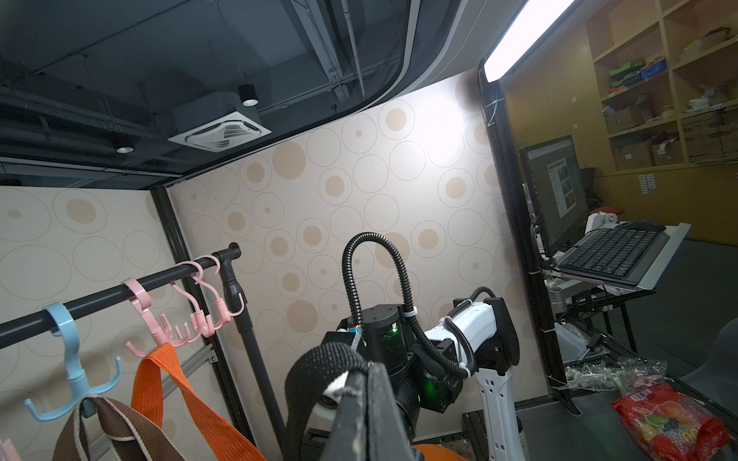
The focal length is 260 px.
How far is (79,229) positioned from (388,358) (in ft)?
2.542

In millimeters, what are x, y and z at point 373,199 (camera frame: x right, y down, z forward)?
(21, -84, 758)

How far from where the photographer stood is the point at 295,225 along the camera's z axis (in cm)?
79.5

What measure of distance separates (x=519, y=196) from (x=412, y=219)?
28.8 cm

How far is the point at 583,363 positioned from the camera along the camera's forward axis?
78.3 cm

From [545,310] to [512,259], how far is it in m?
0.158

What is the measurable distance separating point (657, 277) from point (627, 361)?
1.103 ft

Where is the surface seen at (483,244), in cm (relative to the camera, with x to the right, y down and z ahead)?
(33.9, 4.0, 74.3)

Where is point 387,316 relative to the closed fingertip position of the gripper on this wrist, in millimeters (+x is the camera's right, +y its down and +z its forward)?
(23, 34, 175)

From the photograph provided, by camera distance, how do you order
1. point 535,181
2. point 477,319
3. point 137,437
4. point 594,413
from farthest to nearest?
1. point 594,413
2. point 535,181
3. point 477,319
4. point 137,437

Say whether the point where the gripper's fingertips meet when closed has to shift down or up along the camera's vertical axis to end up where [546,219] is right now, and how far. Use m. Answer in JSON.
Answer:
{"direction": "up", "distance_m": 0.072}

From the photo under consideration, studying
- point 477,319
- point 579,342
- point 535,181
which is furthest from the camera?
point 579,342

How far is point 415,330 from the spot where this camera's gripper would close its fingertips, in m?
0.210

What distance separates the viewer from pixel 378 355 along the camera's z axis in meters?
0.261

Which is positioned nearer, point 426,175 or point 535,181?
point 535,181

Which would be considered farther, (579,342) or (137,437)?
(579,342)

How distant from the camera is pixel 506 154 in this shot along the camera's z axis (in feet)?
2.232

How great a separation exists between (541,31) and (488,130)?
0.271m

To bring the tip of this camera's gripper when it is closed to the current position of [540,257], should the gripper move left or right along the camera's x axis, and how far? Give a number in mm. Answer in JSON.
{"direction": "right", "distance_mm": 349}

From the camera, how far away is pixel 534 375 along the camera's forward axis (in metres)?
0.770

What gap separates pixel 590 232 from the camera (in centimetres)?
82.6

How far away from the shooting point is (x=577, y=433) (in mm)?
654

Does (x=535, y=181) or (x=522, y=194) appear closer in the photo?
(x=535, y=181)

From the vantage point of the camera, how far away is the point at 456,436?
0.783 metres

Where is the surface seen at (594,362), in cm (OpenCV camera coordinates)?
(73.8, 40.3, 83.1)

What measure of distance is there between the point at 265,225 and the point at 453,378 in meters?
0.680

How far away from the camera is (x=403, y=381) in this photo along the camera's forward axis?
27.0 centimetres
